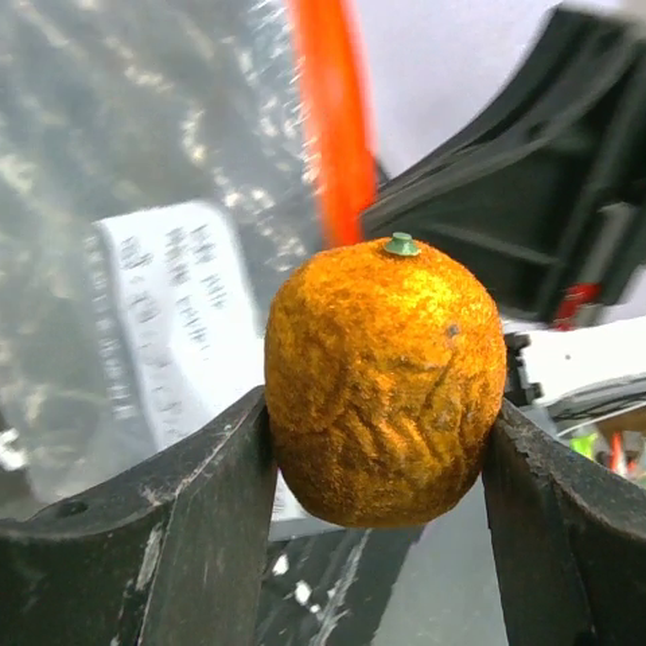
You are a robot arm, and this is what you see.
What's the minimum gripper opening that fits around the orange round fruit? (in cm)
4.8 cm
